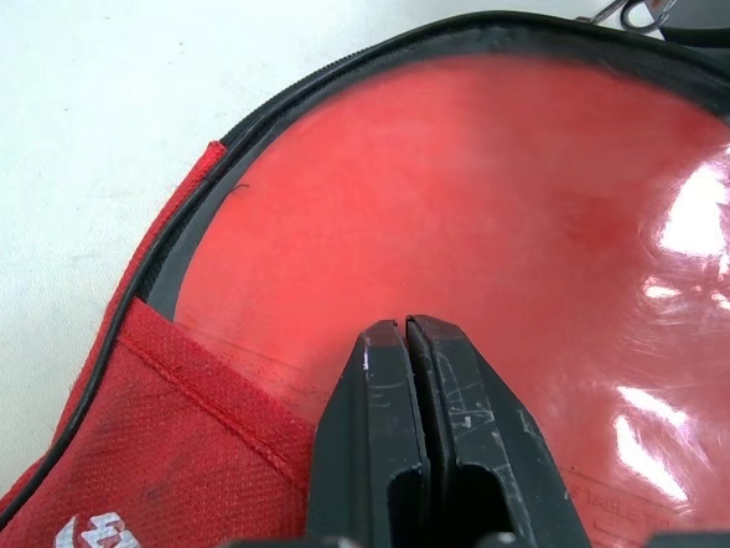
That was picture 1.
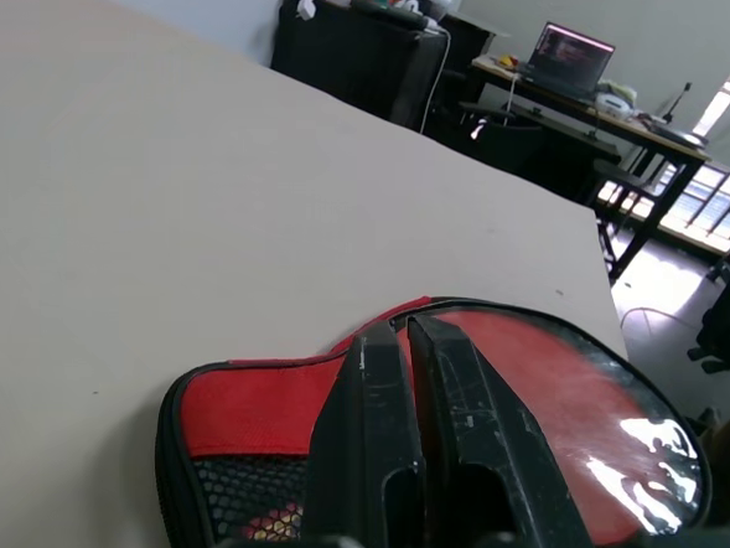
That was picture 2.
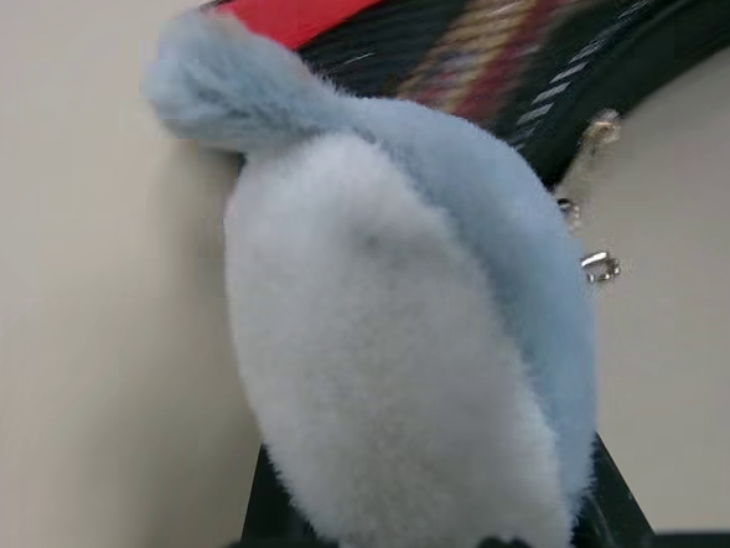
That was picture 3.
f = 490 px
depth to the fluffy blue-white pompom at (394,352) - 6.8 centimetres
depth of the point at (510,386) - 6.6 centimetres
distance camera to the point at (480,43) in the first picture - 14.8 centimetres
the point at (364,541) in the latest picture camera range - 6.9 centimetres
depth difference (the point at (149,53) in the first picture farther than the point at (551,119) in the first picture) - 4.2 centimetres
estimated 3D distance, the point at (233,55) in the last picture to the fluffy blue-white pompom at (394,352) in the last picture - 4.6 centimetres
